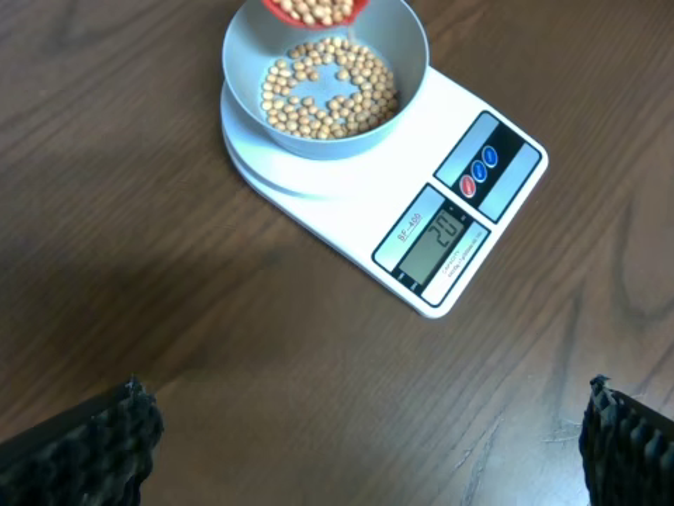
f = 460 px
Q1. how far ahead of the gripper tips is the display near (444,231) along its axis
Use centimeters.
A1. 21.3 centimeters

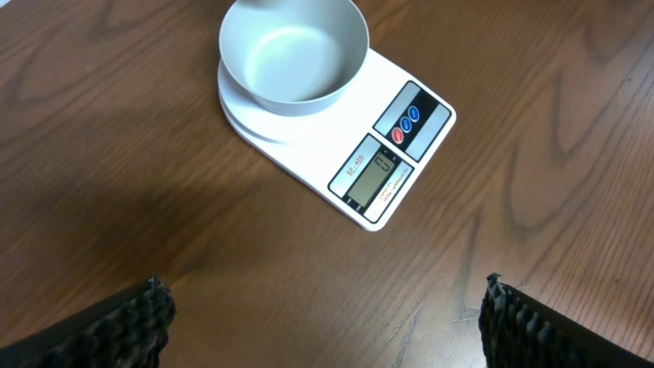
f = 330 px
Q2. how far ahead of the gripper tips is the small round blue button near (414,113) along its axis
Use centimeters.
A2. 25.1 centimeters

